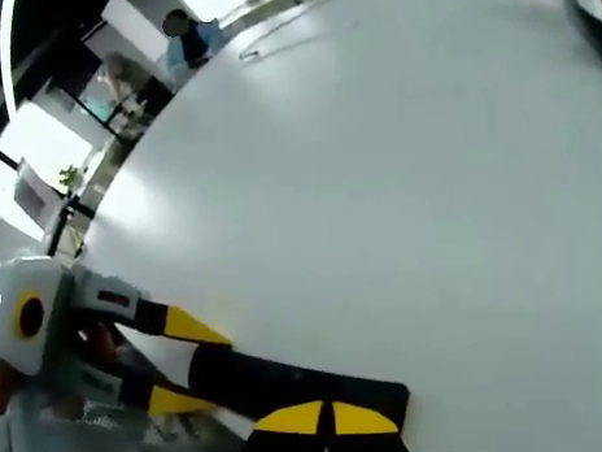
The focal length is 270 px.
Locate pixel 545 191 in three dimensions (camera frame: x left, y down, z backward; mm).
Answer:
(-149, -30, -120)

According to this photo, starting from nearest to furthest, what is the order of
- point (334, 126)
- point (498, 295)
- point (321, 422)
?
point (321, 422)
point (498, 295)
point (334, 126)

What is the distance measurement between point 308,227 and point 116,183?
778 millimetres

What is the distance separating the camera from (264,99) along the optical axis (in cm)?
37.3

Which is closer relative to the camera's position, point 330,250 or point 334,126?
point 330,250

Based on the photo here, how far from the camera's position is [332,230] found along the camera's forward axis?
0.187 meters

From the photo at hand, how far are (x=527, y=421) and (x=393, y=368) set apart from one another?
79mm

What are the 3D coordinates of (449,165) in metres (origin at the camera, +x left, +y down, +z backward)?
(-0.099, -0.045, -0.165)

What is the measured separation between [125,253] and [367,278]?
39.5 centimetres

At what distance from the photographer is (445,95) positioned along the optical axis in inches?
7.99

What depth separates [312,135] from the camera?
0.259 metres

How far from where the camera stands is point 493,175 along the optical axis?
144 millimetres

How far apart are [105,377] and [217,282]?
122mm

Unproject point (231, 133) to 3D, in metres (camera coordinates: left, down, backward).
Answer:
(0.098, -0.133, -0.364)

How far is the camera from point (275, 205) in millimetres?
230

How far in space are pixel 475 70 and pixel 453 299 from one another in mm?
234

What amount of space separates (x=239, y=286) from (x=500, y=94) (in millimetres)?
277

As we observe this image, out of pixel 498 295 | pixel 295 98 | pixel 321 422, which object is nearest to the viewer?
pixel 321 422

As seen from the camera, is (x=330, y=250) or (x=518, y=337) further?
(x=330, y=250)

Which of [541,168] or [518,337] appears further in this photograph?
[541,168]

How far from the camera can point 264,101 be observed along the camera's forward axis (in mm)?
368

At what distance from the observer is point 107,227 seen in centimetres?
53.2

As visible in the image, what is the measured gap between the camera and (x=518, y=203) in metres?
0.127
